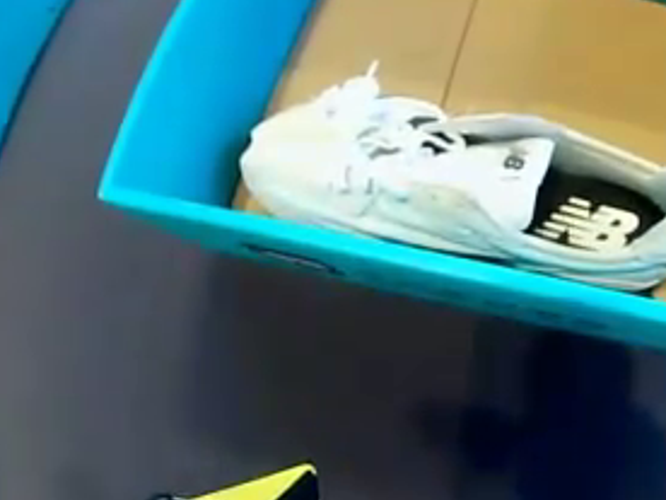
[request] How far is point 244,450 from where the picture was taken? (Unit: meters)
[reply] Around 0.364 meters.
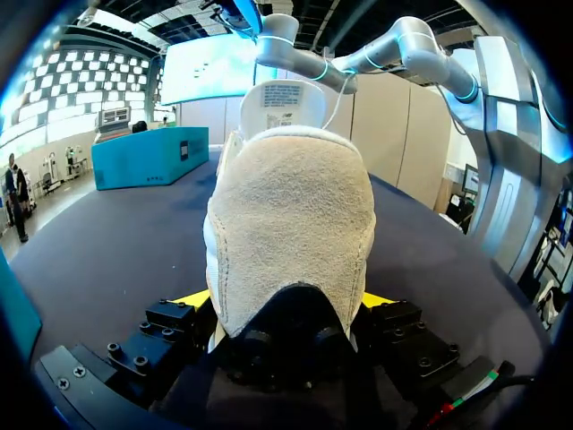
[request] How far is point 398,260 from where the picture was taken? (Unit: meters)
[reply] Around 0.193 meters.
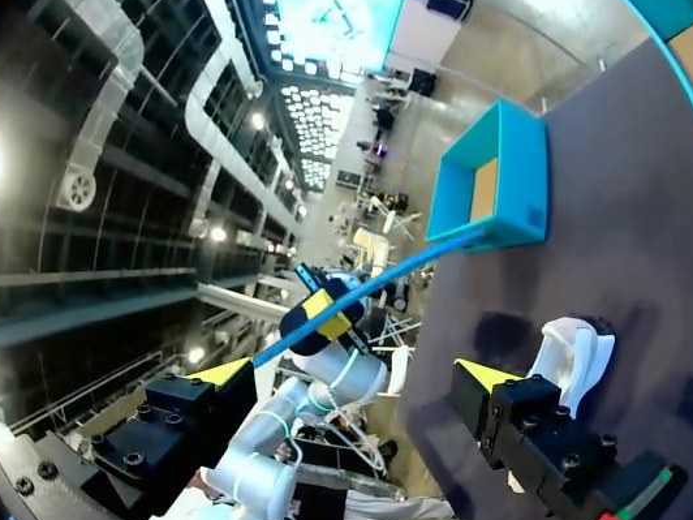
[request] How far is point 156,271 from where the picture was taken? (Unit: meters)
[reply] Around 5.155 meters.
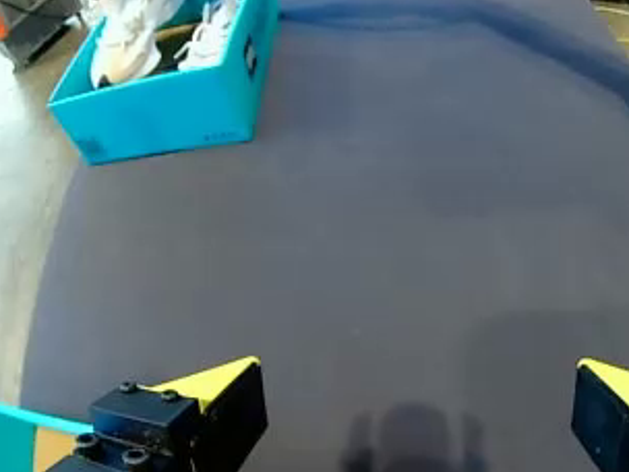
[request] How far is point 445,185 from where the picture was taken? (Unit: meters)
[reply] Around 0.517 meters.
